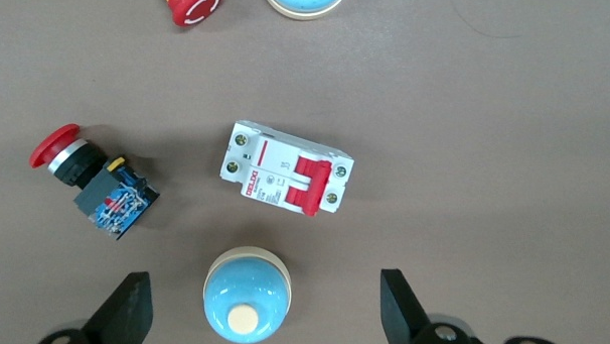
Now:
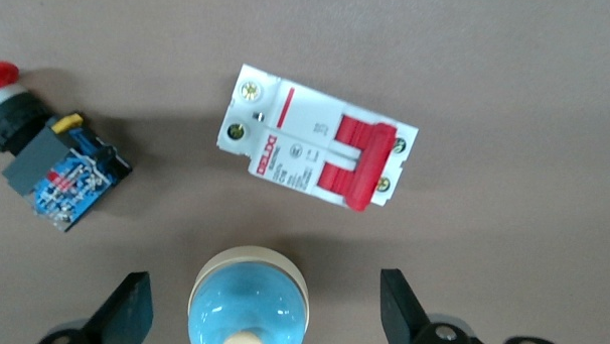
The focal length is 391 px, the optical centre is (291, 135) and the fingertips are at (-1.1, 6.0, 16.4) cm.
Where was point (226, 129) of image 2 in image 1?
[226, 165]
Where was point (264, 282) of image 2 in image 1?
[255, 271]
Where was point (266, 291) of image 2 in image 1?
[257, 276]
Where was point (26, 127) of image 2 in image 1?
[89, 168]
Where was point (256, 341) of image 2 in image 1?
[252, 311]
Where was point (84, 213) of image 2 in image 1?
[129, 226]
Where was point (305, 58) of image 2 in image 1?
[280, 110]
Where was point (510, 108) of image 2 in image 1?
[428, 138]
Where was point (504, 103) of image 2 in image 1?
[424, 135]
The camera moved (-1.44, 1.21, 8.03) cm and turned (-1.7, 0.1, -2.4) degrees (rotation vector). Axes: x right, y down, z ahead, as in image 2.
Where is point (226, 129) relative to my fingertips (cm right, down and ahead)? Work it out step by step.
In image 1: (226, 165)
Lens distortion: small
With the camera's turn undone = (226, 165) rotated by (1.7, -0.1, 2.4) degrees = (224, 151)
Parallax in y = 151 - 129 = 22 px
Pixels from centre = 151 - 135 = 16 px
Depth = (focal length × move down - pixels from centre × move ahead) / parallax = (391 × 1.21 - 16 × 8.03) / 22 = (473.11 - 128.48) / 22 = 344.63 / 22 = 15.7 cm
Right of the camera = (x - centre x) × depth / focal length = (226 - 291) × 15.7 / 391 = -2.6 cm
Down from the camera = (y - centre y) × depth / focal length = (129 - 135) × 15.7 / 391 = -0.2 cm
Offset = (right, down, depth) - fingertips = (-2.6, -0.2, 15.7) - (-1.1, 6.0, 16.4) = (-1.5, -6.2, -0.7) cm
Between the fingers? no
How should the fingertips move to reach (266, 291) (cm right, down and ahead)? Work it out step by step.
In image 1: (257, 276)
Lens distortion: small
With the camera's turn undone = (257, 276) rotated by (1.7, -0.1, 2.4) degrees = (251, 262)
Parallax in y = 262 - 291 = -29 px
Pixels from centre = 262 - 135 = 127 px
Depth = (focal length × move down - pixels from centre × move ahead) / parallax = (391 × 1.21 - 127 × 8.03) / (-29) = (473.11 - 1019.81) / (-29) = -546.7 / (-29) = 18.9 cm
Right of the camera = (x - centre x) × depth / focal length = (266 - 291) × 18.9 / 391 = -1.2 cm
Down from the camera = (y - centre y) × depth / focal length = (291 - 135) × 18.9 / 391 = 7.5 cm
Offset = (right, down, depth) - fingertips = (-1.2, 7.5, 18.9) - (-1.1, 6.0, 16.4) = (-0.1, 1.5, 2.5) cm
Between the fingers? no
